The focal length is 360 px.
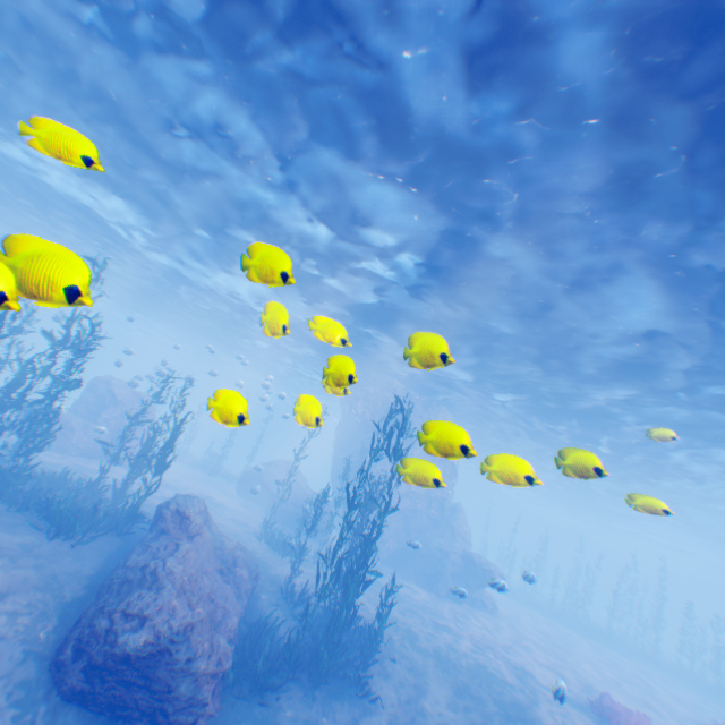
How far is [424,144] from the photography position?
945cm

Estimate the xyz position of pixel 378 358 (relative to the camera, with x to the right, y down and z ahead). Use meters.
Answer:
(1.18, -0.28, 25.94)

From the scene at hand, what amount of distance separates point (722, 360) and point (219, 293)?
27119mm

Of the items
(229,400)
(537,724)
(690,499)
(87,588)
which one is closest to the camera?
(229,400)

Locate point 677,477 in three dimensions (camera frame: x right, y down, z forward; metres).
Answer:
(21.73, 7.92, 24.97)

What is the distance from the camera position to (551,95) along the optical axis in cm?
740

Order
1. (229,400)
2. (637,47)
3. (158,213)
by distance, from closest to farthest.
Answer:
(229,400) < (637,47) < (158,213)

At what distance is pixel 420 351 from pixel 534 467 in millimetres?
40390

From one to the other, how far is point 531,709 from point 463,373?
1509 cm

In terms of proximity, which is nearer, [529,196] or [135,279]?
[529,196]

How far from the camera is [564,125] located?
7.79 meters

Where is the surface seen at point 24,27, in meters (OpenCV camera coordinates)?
(-10.17, -10.07, 10.91)

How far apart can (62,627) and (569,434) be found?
27.3 meters

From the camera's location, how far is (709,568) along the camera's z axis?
186 ft

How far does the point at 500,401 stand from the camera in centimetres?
2459

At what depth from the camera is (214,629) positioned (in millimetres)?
8883

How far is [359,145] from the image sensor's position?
1022 cm

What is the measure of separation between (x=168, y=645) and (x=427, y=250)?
13.1 meters

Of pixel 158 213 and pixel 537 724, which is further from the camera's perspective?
pixel 158 213

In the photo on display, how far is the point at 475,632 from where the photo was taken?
1756 cm

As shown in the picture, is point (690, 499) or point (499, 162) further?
point (690, 499)

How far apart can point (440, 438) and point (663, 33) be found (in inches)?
306

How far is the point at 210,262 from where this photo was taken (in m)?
21.7
